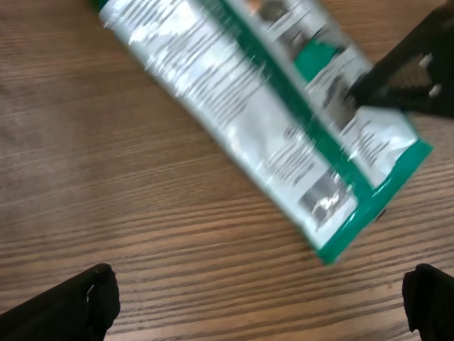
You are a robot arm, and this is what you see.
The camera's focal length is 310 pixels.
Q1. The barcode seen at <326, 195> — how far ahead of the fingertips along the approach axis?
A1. 14.5 centimetres.

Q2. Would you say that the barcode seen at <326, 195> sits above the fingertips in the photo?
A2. Yes.

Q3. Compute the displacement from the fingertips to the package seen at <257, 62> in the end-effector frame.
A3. Left 0.6 centimetres, up 4.4 centimetres and forward 17.9 centimetres.

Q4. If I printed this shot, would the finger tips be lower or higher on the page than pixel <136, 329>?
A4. Higher.

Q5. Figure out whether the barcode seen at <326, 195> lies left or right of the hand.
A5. Right.

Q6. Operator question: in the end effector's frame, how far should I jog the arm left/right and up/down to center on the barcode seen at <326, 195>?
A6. Right 5.0 centimetres and down 5.5 centimetres.

